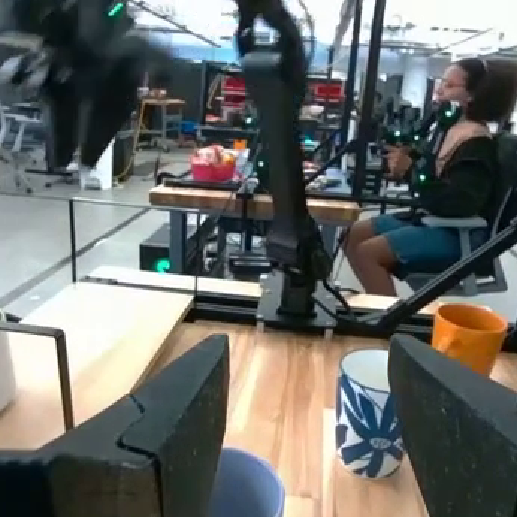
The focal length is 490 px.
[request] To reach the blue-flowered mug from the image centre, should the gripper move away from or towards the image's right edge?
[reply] towards
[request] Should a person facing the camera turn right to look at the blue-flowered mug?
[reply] no
